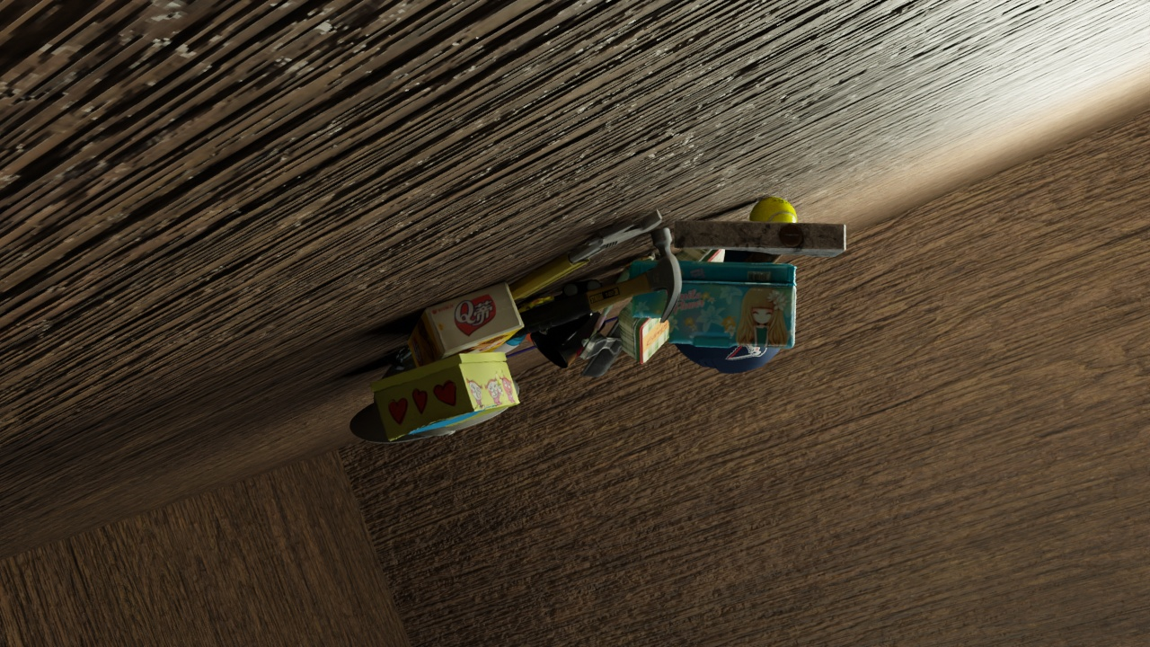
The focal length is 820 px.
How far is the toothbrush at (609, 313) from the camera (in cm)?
130.8
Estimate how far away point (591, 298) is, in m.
1.145
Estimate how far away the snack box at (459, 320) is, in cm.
108.6
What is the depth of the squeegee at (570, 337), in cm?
149.9
